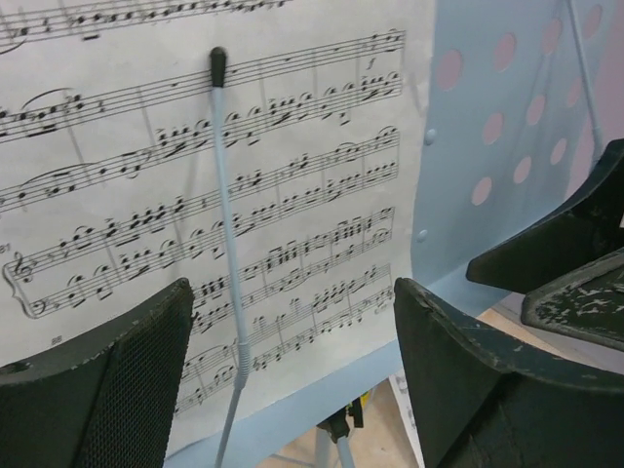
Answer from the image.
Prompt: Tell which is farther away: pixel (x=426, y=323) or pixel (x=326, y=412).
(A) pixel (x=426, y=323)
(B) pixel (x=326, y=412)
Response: (B) pixel (x=326, y=412)

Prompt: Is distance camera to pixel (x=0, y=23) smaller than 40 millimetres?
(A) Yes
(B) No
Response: (B) No

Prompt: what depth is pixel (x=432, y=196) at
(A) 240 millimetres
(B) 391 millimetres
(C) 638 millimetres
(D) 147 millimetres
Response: (A) 240 millimetres

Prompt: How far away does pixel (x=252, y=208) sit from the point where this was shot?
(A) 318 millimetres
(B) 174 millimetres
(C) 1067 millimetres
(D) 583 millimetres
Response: (B) 174 millimetres

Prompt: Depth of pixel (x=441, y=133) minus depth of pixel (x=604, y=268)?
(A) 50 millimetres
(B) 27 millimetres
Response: (A) 50 millimetres

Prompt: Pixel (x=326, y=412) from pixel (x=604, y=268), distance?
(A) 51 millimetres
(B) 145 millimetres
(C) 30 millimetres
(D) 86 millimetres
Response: (B) 145 millimetres

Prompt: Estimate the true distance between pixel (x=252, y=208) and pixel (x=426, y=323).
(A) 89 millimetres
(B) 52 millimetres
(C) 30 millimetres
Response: (A) 89 millimetres

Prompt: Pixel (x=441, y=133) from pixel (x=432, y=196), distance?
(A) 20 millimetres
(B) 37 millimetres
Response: (B) 37 millimetres

